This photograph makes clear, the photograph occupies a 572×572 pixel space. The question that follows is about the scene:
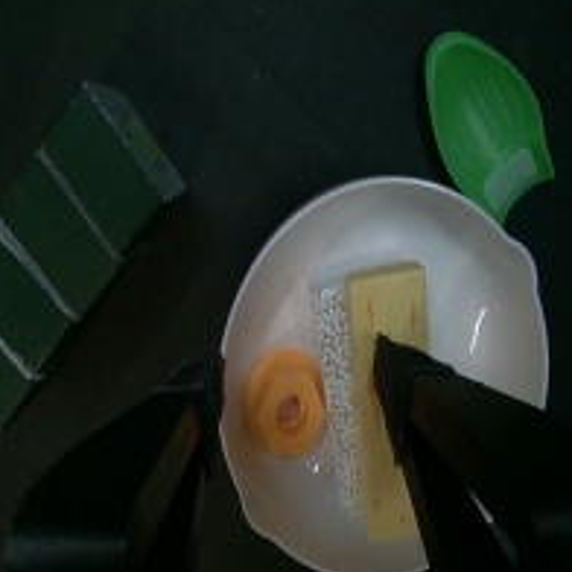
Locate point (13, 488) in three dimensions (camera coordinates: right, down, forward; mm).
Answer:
(-133, 74, 216)

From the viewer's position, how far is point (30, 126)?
0.19 meters

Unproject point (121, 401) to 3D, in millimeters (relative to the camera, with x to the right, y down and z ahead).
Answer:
(-76, 40, 207)

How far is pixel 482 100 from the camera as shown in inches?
7.04

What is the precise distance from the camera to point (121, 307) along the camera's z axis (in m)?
0.20

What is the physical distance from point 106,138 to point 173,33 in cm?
5.6

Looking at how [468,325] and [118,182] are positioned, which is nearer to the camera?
[118,182]

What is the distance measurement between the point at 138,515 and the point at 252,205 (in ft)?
0.43

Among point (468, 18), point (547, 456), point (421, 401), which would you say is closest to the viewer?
point (547, 456)

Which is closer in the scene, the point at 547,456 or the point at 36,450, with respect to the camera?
the point at 547,456

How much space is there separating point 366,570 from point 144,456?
0.388ft

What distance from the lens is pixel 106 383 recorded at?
206mm

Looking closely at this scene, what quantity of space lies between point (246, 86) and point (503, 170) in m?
0.10

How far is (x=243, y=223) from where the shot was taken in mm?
193

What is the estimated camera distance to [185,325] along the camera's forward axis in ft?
0.66

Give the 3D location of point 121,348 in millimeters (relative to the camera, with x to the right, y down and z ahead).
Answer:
(-74, 21, 203)

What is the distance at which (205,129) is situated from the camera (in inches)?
7.38

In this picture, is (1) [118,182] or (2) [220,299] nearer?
(1) [118,182]

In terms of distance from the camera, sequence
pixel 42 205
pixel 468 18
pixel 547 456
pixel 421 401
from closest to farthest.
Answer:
pixel 547 456 < pixel 421 401 < pixel 42 205 < pixel 468 18

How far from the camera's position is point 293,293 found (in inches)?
6.95

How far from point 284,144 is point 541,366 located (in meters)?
0.12

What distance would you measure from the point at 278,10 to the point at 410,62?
5.3 cm

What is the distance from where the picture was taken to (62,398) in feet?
0.68
